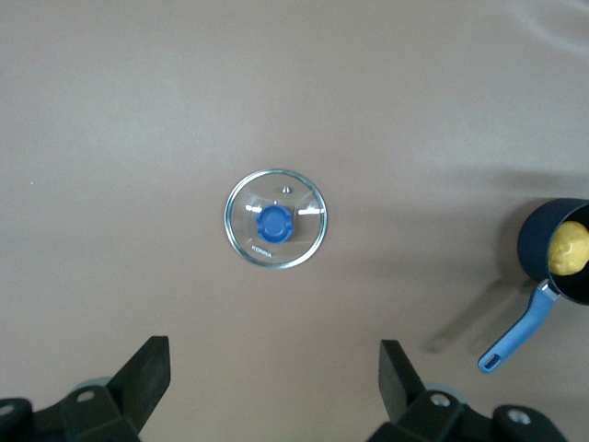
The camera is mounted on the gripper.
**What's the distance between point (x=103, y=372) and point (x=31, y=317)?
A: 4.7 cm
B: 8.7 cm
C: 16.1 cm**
C

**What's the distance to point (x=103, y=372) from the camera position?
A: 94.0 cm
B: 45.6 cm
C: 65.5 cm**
C

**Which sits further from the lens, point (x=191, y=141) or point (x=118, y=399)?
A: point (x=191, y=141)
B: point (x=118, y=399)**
A

